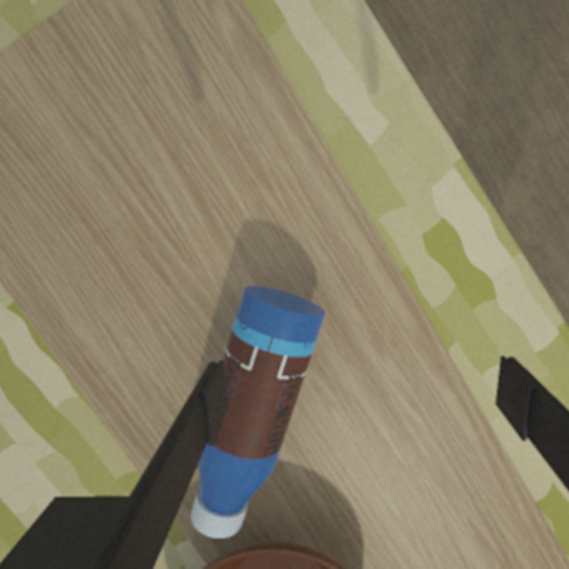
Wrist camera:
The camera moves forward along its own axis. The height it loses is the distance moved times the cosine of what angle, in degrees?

10

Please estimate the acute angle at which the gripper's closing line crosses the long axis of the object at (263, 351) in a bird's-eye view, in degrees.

71

